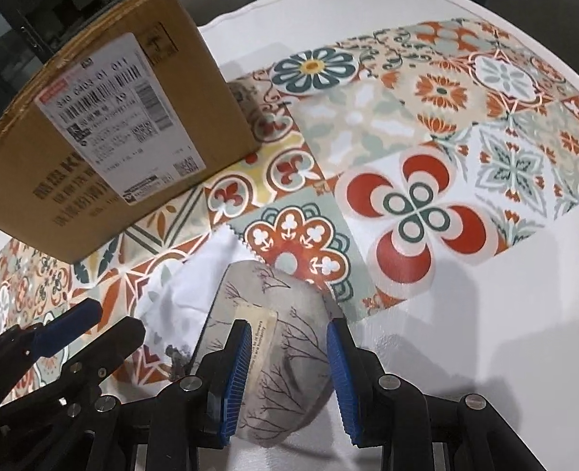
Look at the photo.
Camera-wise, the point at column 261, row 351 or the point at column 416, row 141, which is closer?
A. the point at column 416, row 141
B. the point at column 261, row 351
B.

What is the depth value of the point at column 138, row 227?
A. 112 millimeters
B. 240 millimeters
B.

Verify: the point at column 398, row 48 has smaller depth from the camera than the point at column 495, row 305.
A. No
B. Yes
A.

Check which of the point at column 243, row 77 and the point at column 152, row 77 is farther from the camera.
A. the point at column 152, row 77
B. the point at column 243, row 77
B.

